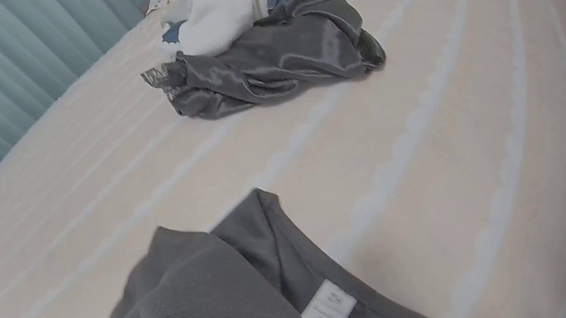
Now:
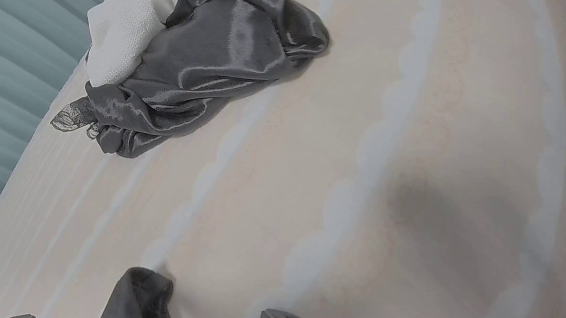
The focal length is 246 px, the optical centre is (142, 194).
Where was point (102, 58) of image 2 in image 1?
[200, 34]
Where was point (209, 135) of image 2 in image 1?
[297, 106]
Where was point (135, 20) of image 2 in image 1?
[237, 12]
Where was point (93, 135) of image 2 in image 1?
[171, 97]
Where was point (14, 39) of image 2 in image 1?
[45, 15]
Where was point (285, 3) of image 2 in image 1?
[361, 31]
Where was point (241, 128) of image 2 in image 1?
[325, 104]
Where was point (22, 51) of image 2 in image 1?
[51, 29]
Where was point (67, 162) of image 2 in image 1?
[116, 126]
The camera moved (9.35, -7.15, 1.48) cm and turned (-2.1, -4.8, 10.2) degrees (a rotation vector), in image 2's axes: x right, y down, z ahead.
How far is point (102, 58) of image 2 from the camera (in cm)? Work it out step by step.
In image 1: (200, 34)
Lens distortion: too large to triangulate
Estimated depth ≈ 22.6 cm
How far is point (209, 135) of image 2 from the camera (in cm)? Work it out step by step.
In image 1: (297, 106)
Lens distortion: too large to triangulate
Estimated depth ≈ 16.4 cm
